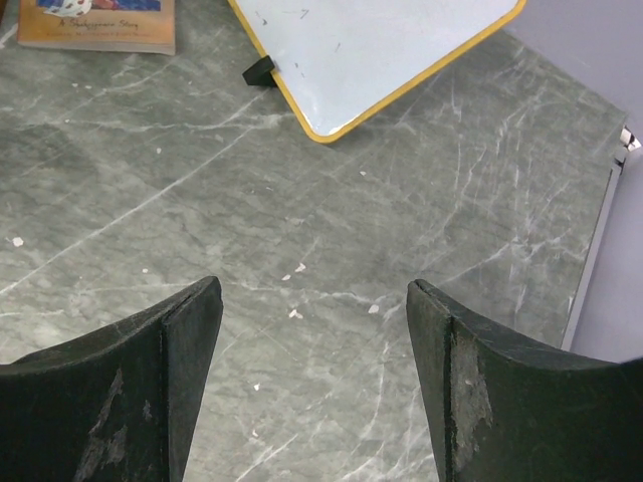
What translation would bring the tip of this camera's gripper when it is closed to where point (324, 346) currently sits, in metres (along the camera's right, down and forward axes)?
(-0.001, 0.079, 0.197)

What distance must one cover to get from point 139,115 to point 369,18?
0.726 ft

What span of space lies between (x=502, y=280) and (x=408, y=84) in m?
0.218

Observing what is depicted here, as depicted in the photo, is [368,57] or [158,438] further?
[368,57]

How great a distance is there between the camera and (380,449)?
33.8 centimetres

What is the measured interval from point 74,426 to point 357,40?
35.4 cm

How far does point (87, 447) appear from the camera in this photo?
2.63 inches

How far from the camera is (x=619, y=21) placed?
1.366 feet

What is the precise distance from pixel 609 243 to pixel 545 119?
0.559 ft

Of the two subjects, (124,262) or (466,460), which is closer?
(466,460)

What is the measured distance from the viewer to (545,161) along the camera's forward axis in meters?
0.452

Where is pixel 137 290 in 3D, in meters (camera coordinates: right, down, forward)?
(-0.157, 0.043, 0.321)

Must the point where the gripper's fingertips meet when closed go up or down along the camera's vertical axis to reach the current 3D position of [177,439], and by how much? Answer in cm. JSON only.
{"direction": "down", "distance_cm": 3.7}

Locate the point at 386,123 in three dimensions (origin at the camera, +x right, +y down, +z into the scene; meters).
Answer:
(0.060, -0.120, 0.413)

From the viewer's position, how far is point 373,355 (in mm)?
355

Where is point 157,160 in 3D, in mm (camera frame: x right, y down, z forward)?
(-152, -69, 349)

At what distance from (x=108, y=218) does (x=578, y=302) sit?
1.582ft

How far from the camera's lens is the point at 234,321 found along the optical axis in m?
0.334

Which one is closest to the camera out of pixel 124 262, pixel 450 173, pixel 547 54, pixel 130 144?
pixel 124 262

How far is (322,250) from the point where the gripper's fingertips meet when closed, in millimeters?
216

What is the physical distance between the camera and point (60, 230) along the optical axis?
31.8cm

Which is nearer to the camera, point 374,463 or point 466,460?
point 466,460

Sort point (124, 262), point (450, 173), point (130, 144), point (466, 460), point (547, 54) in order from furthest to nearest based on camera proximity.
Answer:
point (547, 54) > point (450, 173) > point (130, 144) > point (124, 262) > point (466, 460)

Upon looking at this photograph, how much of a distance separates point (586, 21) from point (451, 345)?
0.497 meters

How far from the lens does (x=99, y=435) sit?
2.67 inches

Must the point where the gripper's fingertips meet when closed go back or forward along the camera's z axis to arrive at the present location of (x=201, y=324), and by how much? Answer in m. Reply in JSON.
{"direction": "back", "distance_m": 0.026}

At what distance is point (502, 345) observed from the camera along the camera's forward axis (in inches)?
3.26
